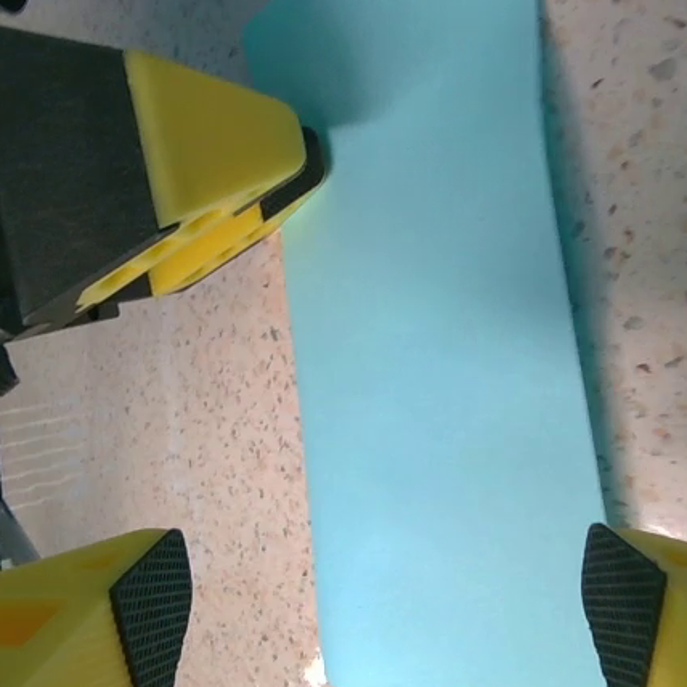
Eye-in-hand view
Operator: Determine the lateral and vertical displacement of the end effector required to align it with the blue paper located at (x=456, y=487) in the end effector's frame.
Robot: right: 17 mm, then down: 30 mm
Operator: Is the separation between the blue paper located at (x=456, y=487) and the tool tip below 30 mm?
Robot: nope
